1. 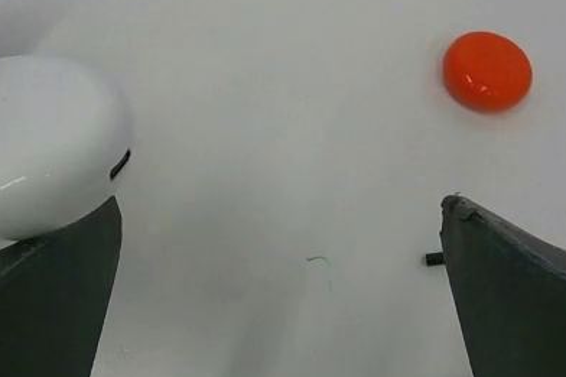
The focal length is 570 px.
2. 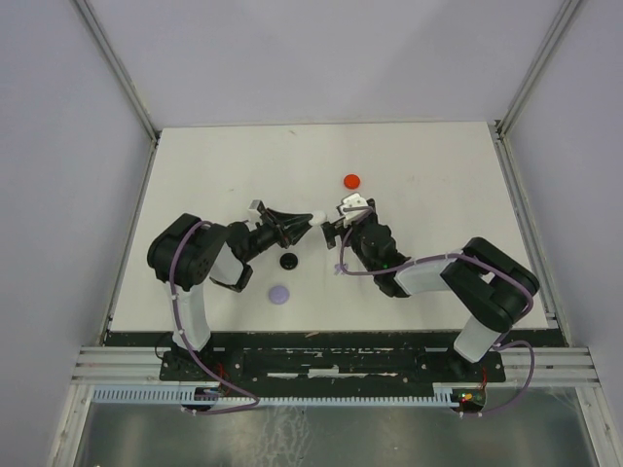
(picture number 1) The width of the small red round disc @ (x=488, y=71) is 4.9 cm.
